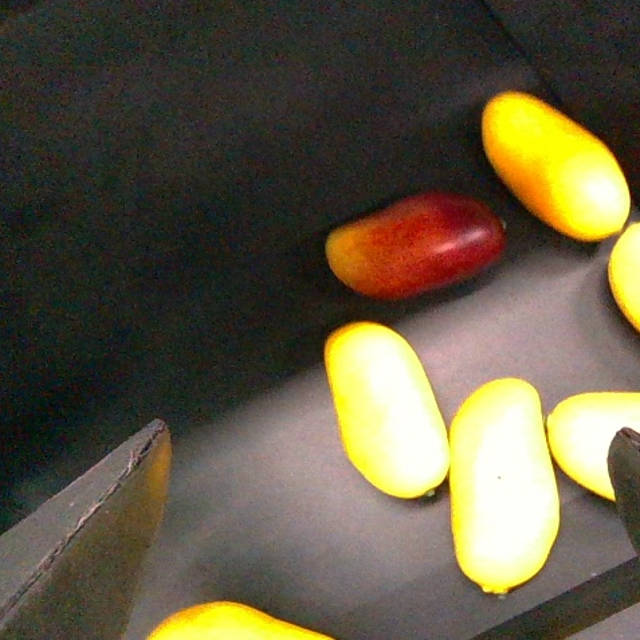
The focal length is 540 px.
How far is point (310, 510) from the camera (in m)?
0.35
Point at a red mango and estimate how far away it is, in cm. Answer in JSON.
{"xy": [415, 243], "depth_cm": 35.1}
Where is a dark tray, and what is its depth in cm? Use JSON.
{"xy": [158, 197], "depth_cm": 44.8}
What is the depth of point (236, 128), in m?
0.46
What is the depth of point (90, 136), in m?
0.48
